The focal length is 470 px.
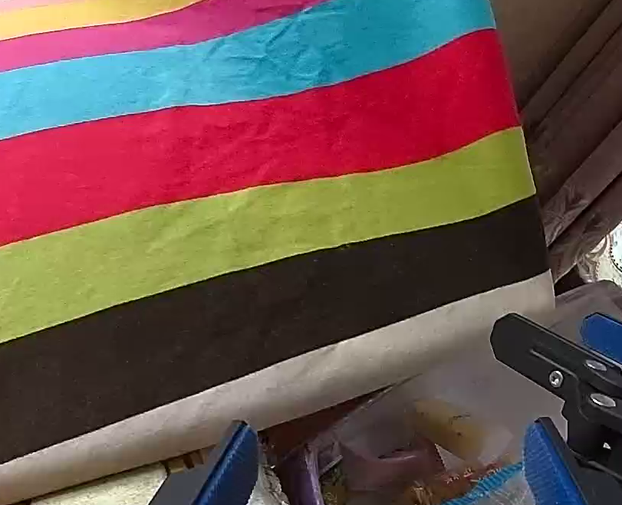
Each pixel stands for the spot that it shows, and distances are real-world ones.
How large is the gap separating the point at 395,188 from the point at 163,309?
14.4cm

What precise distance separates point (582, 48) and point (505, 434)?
29.06 inches

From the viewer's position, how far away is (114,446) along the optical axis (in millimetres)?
142

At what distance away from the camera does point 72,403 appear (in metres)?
0.146

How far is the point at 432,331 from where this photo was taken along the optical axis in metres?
0.212

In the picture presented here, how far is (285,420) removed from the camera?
0.579 feet

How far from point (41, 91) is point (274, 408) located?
0.216 m

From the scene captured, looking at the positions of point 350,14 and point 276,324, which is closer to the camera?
point 276,324

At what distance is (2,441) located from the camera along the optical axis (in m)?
0.129

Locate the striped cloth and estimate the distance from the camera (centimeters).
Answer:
[124,145], 22.2 centimeters

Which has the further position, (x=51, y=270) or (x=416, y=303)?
(x=416, y=303)

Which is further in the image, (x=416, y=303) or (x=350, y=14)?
(x=350, y=14)

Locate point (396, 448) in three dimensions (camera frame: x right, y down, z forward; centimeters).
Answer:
(5.5, 13.3, 29.7)

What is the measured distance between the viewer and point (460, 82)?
0.270 meters

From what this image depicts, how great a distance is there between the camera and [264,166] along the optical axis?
0.240m

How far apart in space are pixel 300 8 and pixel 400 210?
0.534 feet

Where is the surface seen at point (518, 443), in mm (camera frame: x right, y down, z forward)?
(170, 158, 343)

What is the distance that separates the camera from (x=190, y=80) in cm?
26.6
